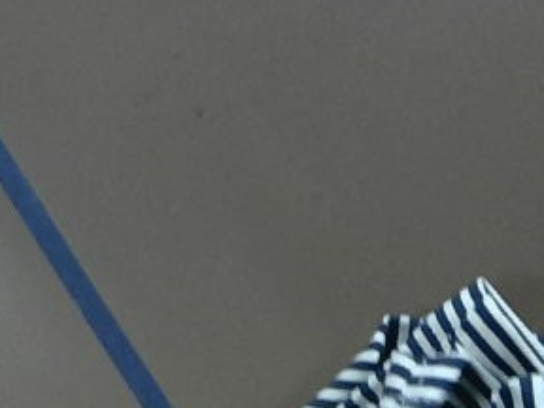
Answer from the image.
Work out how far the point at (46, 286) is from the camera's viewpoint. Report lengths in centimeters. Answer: 32.0 cm
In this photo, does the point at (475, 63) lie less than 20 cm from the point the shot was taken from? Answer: no
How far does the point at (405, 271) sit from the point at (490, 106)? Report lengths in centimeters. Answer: 5.6 cm
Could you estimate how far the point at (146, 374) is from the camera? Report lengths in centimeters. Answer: 30.4 cm
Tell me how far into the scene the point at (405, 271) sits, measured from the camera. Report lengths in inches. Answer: 10.4 in
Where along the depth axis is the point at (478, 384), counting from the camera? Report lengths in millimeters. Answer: 238 mm
